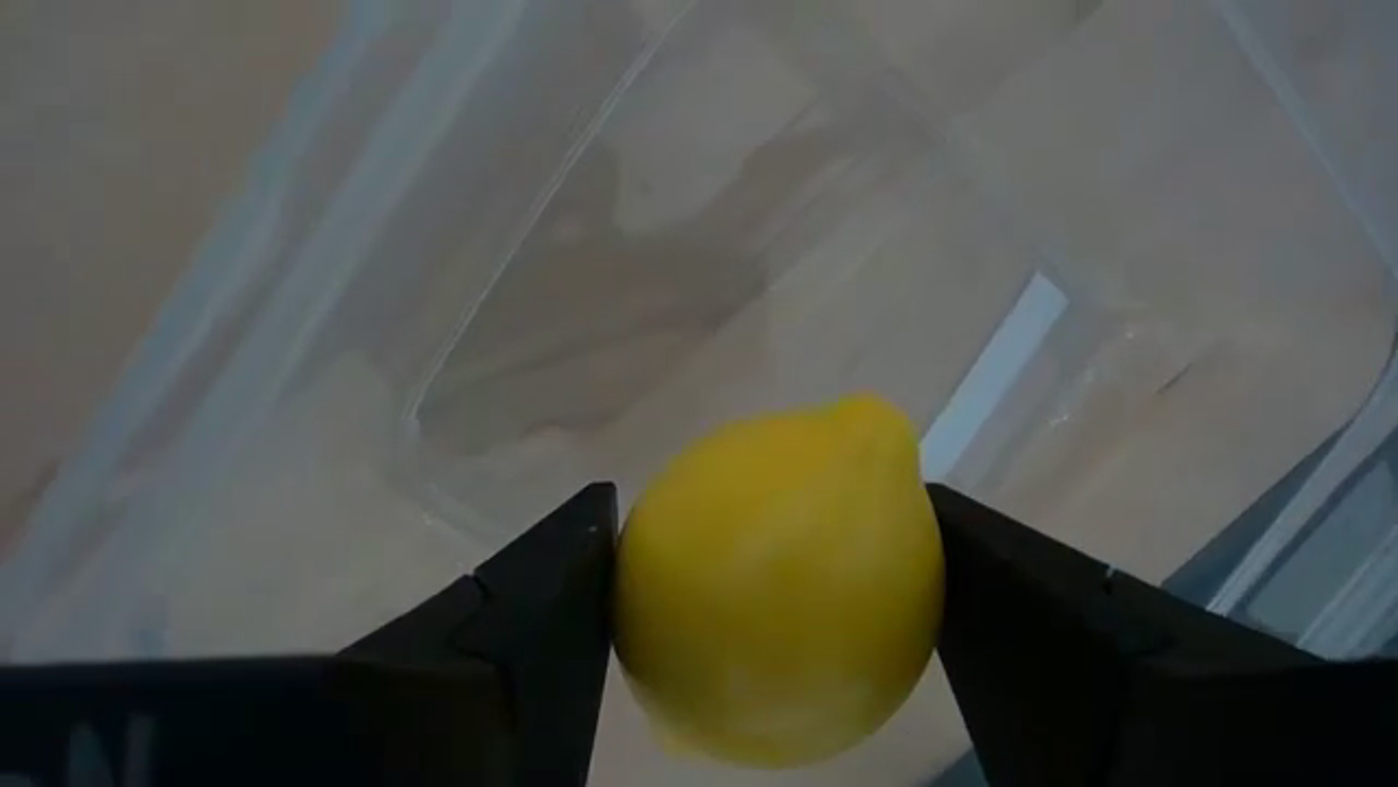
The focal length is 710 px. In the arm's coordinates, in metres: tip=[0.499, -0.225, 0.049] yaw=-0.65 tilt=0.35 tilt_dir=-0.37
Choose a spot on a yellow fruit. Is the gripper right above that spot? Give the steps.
Yellow fruit: at (780, 580)
Where the gripper would land: (769, 523)
Offset right in the image ≈ -0.009 m
Offset up in the image ≈ 0.004 m
Image right, in the arm's axes = (cos(yaw), sin(yaw)) = (cos(-0.65), sin(-0.65)) = (0.796, -0.605)
Image up, in the arm's axes = (-sin(yaw), cos(yaw)) = (0.605, 0.796)
Move = offset right · image right + offset up · image up = -0.009 · (0.796, -0.605) + 0.004 · (0.605, 0.796) = (-0.005, 0.009) m
New position = tip + move = (0.499, -0.225) + (-0.005, 0.009) = (0.494, -0.216) m
Length of the move = √((-0.005)² + 0.009²) = 0.010 m
Lined up (within 0.02 m)? 0.010 < 0.02, so yes
